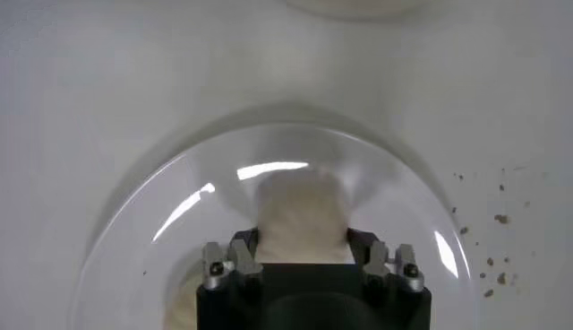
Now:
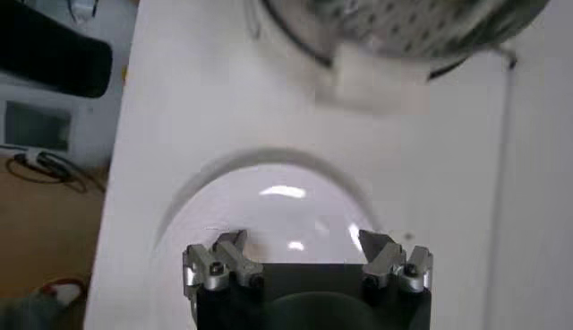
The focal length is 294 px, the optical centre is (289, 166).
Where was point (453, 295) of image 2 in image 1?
out of view
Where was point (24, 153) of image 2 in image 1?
out of view
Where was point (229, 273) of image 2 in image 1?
on the gripper
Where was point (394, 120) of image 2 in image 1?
[453, 35]
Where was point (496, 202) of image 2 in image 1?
out of view
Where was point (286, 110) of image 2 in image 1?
[272, 39]
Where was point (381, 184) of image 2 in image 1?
[447, 141]
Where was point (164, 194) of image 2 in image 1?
[82, 207]
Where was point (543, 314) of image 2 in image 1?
out of view
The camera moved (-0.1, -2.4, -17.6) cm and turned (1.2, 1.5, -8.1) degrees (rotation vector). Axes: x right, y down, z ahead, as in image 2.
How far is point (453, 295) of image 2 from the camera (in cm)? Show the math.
Match in image 1: out of view, so can't triangulate
Depth by eye ≈ 46.7 cm
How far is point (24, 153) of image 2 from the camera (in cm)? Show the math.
Match in image 1: out of view, so can't triangulate
Depth by eye ≈ 82.2 cm
